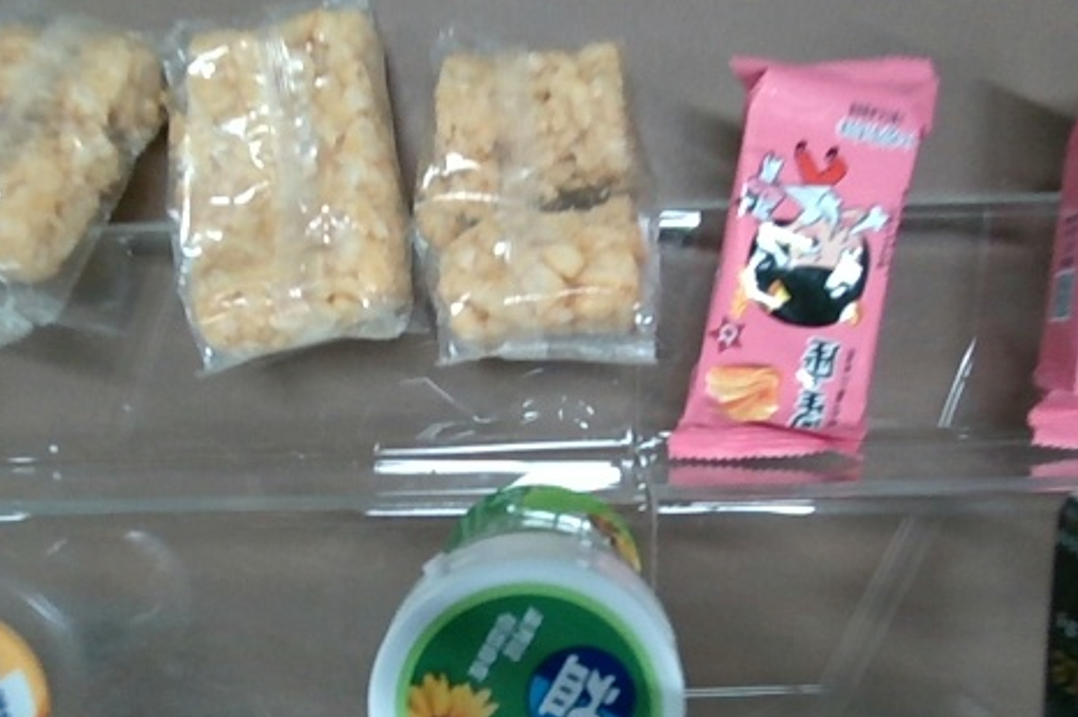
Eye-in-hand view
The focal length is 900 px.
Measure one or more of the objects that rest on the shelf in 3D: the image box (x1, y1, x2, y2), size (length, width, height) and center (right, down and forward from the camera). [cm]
- clear wrapped rice snack: [414, 42, 657, 363], [9.7, 7.0, 6.0], [-0.1, -4.9, 28.6] cm
- clear wrapped rice snack: [169, 0, 412, 372], [10.7, 7.1, 5.5], [-7.8, -5.6, 29.1] cm

